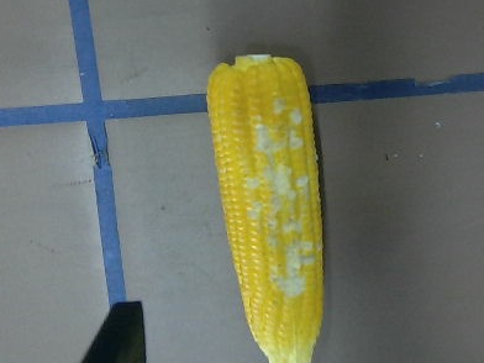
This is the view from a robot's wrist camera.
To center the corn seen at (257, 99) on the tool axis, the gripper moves 0.8 inches to the left and 1.9 inches up.
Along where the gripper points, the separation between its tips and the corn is 4.4 inches.
